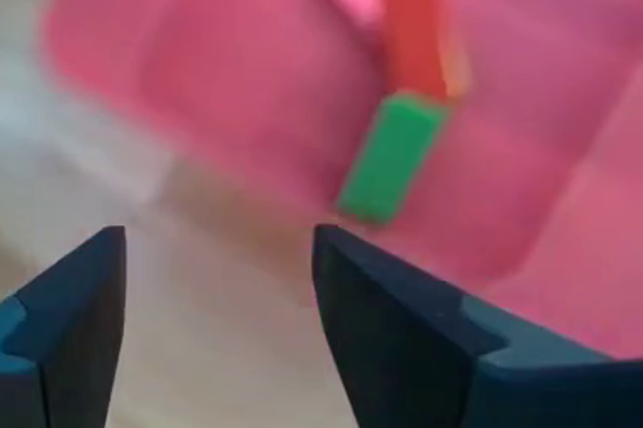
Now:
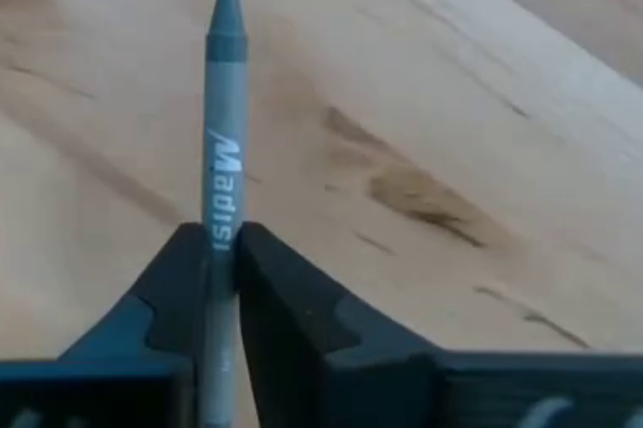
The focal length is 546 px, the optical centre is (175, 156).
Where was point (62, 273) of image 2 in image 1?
out of view
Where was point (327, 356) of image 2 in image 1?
on the gripper
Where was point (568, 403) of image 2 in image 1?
on the gripper
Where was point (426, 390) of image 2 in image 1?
on the gripper
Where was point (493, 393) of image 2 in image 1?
on the gripper
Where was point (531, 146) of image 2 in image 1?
out of view
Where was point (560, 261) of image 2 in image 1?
out of view
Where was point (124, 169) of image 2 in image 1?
out of view
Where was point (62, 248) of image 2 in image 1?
out of view
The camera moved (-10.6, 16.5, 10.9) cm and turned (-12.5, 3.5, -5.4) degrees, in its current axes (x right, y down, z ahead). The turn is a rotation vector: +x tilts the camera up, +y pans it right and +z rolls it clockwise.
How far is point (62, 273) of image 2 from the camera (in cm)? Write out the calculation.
Match in image 1: out of view, so can't triangulate
Depth by eye ≈ 14.6 cm
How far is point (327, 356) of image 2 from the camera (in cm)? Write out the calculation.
Match in image 1: it moves with the camera, so can't triangulate
Depth by eye ≈ 5.9 cm
